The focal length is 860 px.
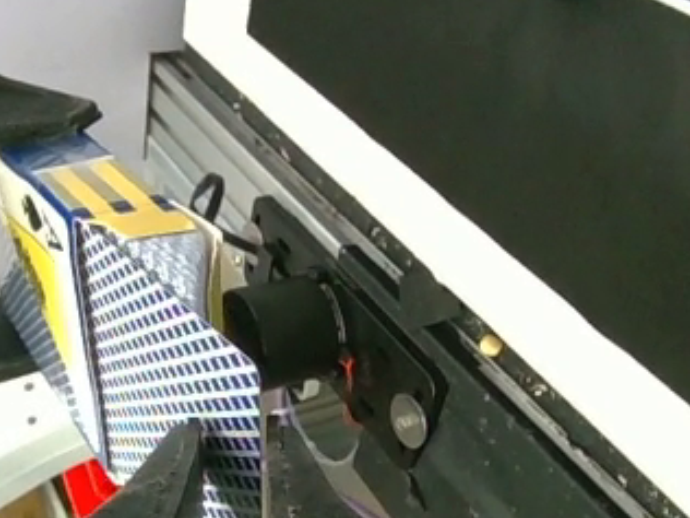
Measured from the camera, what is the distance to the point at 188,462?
0.119 metres

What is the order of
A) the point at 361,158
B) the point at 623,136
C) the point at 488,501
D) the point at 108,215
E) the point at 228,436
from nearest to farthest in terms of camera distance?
the point at 228,436
the point at 108,215
the point at 623,136
the point at 488,501
the point at 361,158

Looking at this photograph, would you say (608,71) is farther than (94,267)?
Yes

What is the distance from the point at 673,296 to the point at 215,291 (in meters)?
0.222

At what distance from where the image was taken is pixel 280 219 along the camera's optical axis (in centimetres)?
55.0

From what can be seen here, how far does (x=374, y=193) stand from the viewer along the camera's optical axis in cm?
47.1

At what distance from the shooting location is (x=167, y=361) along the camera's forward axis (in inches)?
6.17

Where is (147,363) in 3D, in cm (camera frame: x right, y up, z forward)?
(-3.9, -2.0, 16.4)

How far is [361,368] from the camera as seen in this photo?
0.499 meters

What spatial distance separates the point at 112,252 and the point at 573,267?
0.242 metres

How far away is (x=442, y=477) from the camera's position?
1.496 ft

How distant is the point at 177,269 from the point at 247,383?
3.0cm

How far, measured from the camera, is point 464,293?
42.1cm

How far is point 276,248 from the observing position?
553 millimetres

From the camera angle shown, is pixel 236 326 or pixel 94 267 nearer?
pixel 94 267

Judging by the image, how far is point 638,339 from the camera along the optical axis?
13.37 inches

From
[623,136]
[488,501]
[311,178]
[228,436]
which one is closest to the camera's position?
[228,436]

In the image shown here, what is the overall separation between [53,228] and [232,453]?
69 millimetres

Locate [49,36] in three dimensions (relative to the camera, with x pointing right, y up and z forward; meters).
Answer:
(-0.219, 0.165, 0.630)

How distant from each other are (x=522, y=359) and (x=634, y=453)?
0.080 m

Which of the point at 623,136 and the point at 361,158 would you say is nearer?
the point at 623,136

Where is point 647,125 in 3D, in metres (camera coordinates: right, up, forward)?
(0.108, 0.047, 0.322)

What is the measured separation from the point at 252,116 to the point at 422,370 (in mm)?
221
